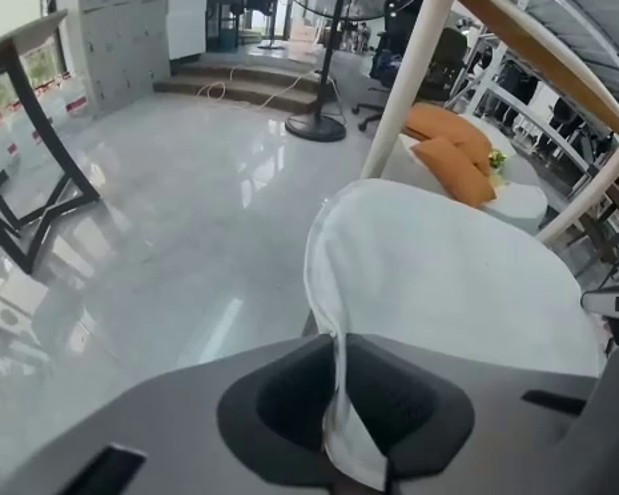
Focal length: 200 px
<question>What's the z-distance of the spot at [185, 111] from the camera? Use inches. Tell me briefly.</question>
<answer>I'd estimate 50.7 inches.</answer>
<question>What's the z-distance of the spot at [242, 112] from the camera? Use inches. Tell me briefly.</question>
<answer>I'd estimate 51.5 inches.</answer>
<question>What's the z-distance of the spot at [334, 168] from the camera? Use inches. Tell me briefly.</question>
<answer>I'd estimate 39.2 inches.</answer>
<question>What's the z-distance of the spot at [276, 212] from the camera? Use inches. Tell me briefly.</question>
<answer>I'd estimate 30.5 inches.</answer>
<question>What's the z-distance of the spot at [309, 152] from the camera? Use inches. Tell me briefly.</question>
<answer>I'd estimate 41.7 inches.</answer>
